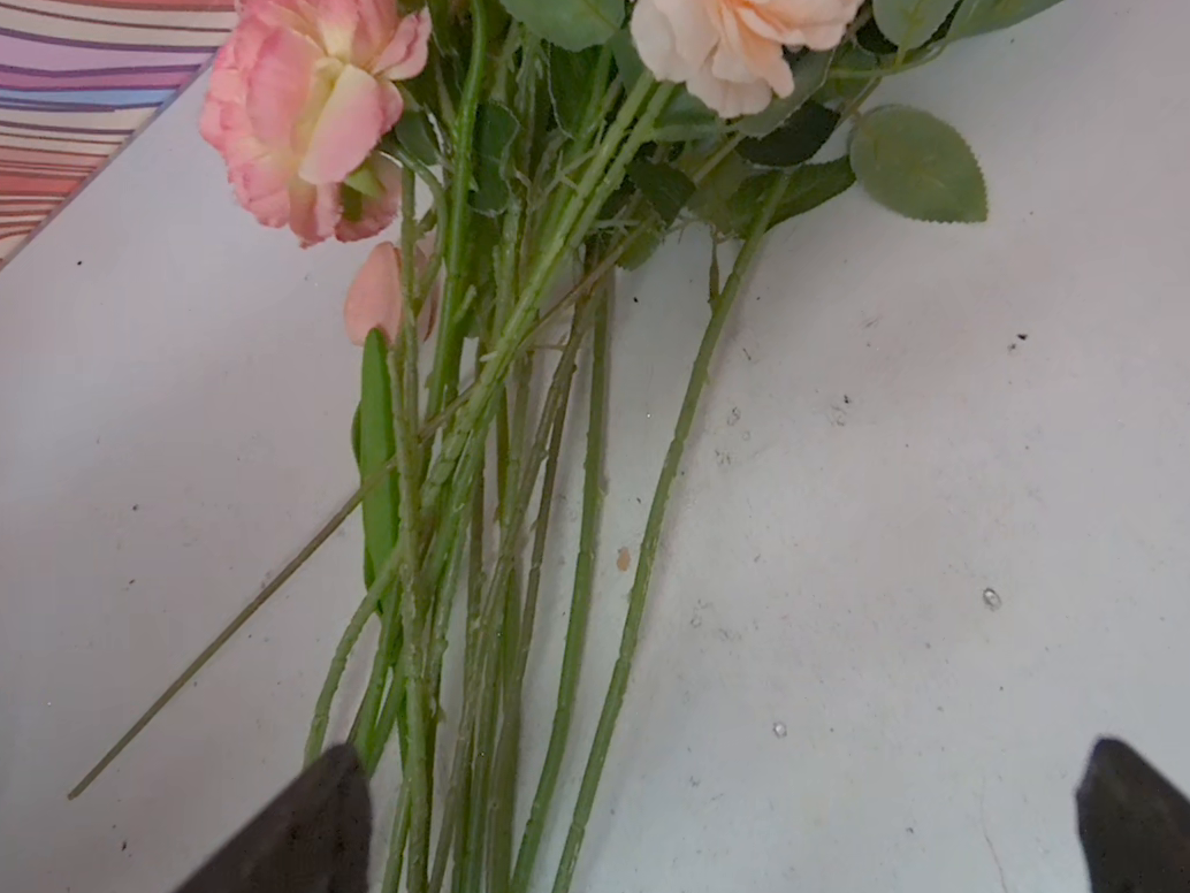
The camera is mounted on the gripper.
**If this image were split down the middle into two tiles, which tile would hold the leaf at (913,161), right or left?**
right

**Which side should I shove the leaf from, left or right, so it slides out of the frame across the closer side edge?**
left

